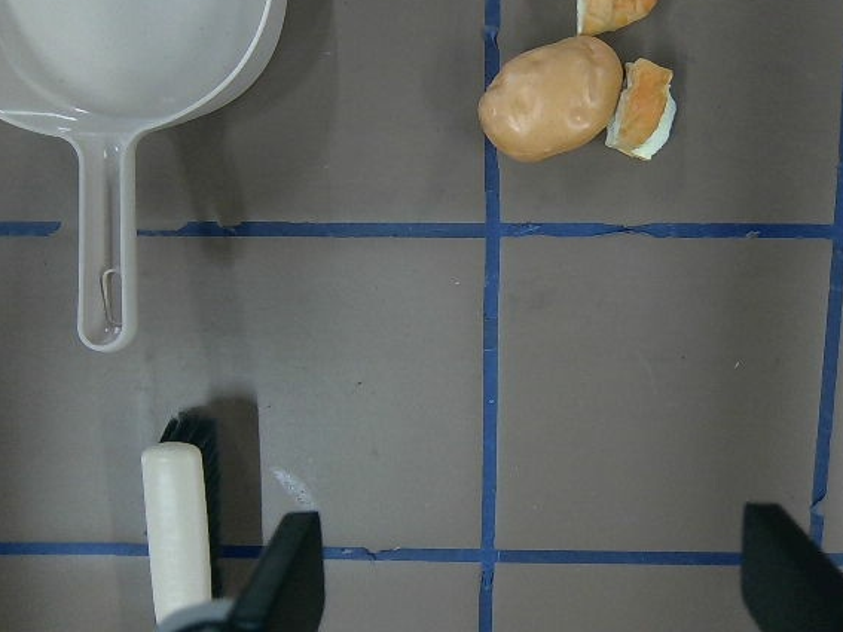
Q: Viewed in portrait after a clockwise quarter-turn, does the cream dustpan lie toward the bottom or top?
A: top
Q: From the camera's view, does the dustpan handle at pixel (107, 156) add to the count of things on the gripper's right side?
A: no
